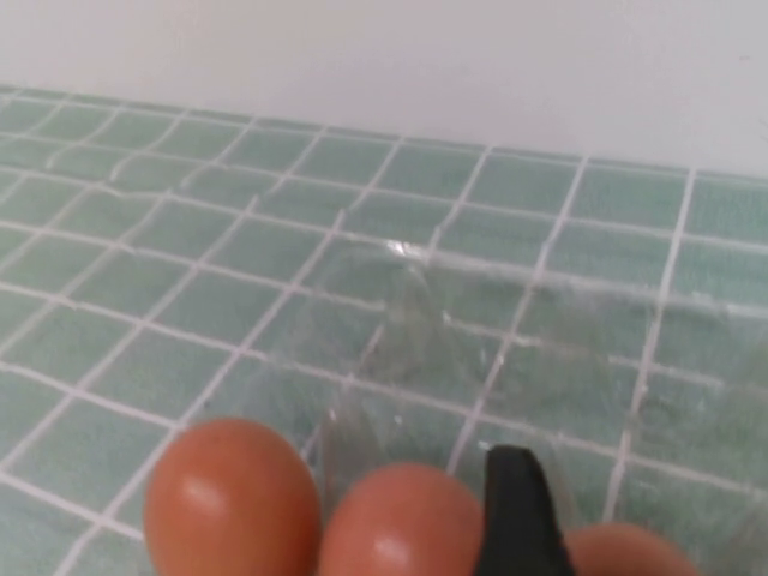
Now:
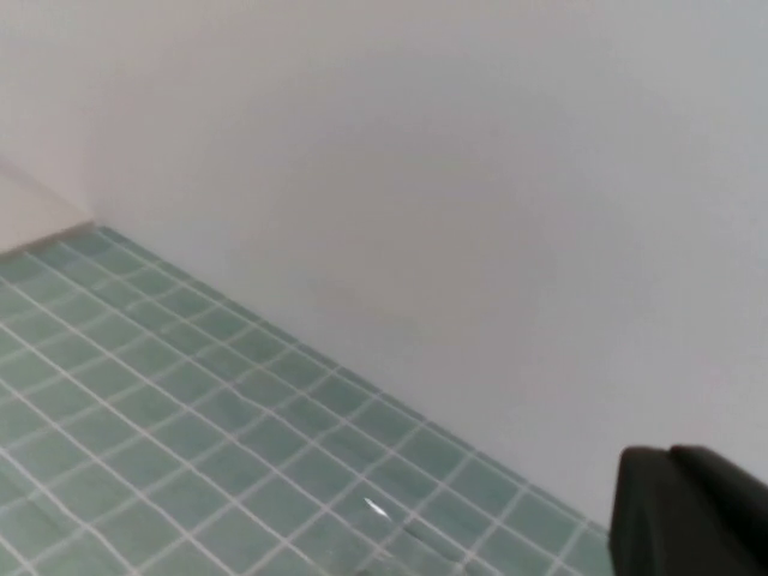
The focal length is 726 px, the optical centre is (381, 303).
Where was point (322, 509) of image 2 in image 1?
[285, 289]
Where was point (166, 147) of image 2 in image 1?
out of view
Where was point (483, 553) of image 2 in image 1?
[553, 264]
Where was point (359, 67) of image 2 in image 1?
out of view
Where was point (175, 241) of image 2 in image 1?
out of view
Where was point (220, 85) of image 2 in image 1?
out of view
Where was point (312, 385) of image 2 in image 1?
[225, 150]
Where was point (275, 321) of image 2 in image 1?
[148, 93]
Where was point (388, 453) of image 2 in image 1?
[364, 192]
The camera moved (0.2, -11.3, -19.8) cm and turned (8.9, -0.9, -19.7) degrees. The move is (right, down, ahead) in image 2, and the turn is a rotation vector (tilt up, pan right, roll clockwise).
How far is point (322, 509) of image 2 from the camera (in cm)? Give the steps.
Same point in image 1: (285, 289)
Lens distortion: small
Without the rotation = (285, 289) rotated by (-8.9, 0.9, 19.7) degrees = (287, 370)
Disparity in y = 370 - 509 = -139 px
Pixels from centre = 370 - 303 = 67 px
Depth = (focal length * move down - pixels from centre * move ahead) / disparity = (726 * (-11.3) - 67 * (-19.8)) / (-139) = (-8203.8 - (-1326.6)) / (-139) = -6877.2 / (-139) = 49.5 cm
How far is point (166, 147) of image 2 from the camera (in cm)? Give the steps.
Same point in image 1: out of view, so can't triangulate
Depth by eye ~ 65.8 cm
